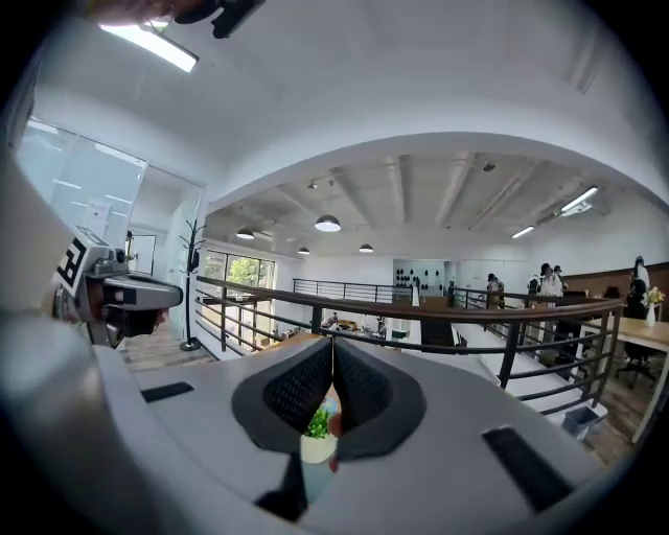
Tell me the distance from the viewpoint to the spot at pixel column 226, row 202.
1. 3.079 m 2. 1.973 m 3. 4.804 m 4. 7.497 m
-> 2.
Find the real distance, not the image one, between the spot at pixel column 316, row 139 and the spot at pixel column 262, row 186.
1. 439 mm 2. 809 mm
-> 2.
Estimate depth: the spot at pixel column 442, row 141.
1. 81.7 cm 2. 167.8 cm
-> 1.
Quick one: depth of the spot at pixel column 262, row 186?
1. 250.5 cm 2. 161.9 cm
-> 2.
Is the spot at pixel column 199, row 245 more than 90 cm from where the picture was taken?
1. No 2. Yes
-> 2.
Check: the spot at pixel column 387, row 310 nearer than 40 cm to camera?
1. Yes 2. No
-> 2.
